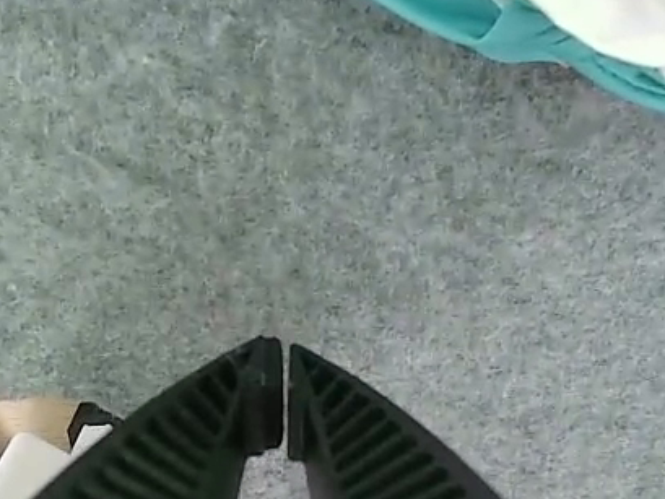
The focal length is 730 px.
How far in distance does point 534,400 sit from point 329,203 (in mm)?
100

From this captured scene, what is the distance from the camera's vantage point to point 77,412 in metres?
0.25

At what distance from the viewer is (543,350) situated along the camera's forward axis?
9.50 inches

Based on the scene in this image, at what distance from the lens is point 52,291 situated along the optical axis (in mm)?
232

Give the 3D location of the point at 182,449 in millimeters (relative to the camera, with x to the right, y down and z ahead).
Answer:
(-21, 28, 102)

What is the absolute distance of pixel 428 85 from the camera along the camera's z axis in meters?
0.20

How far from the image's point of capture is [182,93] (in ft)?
0.67

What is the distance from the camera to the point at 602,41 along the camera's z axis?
0.15m

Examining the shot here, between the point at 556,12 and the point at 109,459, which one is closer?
the point at 109,459

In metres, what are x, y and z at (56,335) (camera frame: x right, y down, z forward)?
(-0.089, 0.028, 0.238)

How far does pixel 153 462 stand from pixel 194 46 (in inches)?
5.21

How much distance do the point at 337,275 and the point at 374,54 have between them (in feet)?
0.23

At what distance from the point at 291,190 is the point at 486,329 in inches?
3.09

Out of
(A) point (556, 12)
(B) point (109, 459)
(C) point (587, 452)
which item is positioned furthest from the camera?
(C) point (587, 452)

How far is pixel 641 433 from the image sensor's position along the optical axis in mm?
256

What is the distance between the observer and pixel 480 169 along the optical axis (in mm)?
215

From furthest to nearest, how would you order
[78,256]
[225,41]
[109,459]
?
[78,256] > [225,41] > [109,459]

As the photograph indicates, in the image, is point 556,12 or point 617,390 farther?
point 617,390

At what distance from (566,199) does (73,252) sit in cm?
15.0

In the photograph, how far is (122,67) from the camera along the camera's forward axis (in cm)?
20.2

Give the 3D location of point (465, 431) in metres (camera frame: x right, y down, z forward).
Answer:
(0.046, 0.063, 0.255)

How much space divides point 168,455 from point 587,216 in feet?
0.53

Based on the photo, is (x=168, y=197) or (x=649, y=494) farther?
(x=649, y=494)
